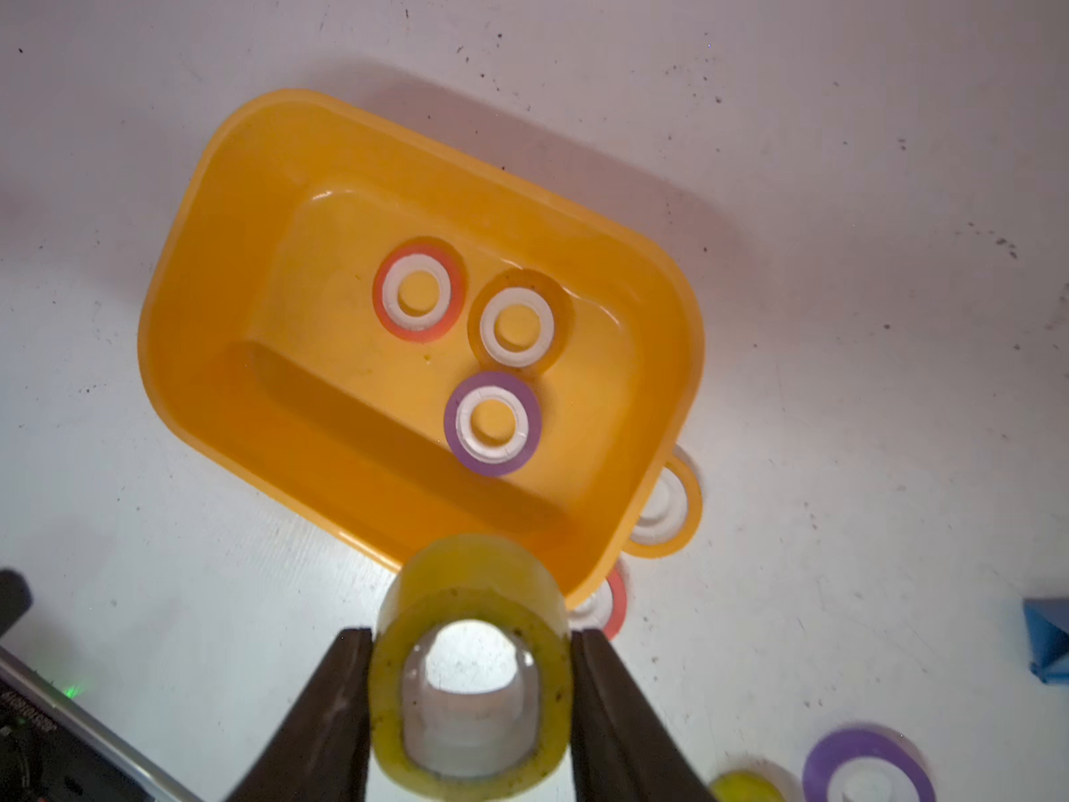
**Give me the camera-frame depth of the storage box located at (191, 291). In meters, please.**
0.256 meters

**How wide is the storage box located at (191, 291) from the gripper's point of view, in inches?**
6.5 inches

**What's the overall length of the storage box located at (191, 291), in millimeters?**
300 millimeters

